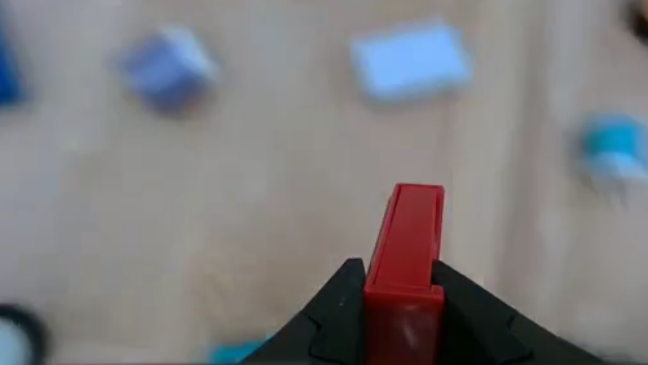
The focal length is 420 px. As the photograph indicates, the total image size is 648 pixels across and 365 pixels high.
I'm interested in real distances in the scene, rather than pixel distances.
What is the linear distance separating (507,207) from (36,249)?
255 mm

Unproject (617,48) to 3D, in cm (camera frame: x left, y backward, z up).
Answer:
(-20.7, -28.3, 9.5)

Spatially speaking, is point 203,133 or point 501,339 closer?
point 501,339

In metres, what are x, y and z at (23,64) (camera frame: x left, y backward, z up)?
(0.147, -0.218, 0.058)

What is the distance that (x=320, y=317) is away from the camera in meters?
0.07

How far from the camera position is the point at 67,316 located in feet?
0.67

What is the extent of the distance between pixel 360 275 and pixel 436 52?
18.4 centimetres

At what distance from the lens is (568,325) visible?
0.812 feet

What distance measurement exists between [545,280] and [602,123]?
10.4 cm

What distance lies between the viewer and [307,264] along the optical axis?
0.23m

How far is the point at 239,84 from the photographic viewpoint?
23.5 centimetres

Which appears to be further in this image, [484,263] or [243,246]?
[484,263]

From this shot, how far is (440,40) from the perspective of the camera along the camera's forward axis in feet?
0.80

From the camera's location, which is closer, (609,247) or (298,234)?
(298,234)

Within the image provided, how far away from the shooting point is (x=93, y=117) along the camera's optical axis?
0.22 m

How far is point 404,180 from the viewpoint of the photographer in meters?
0.24

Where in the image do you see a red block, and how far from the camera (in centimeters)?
(408,223), 10.6 centimeters

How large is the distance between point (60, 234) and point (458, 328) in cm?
20.4
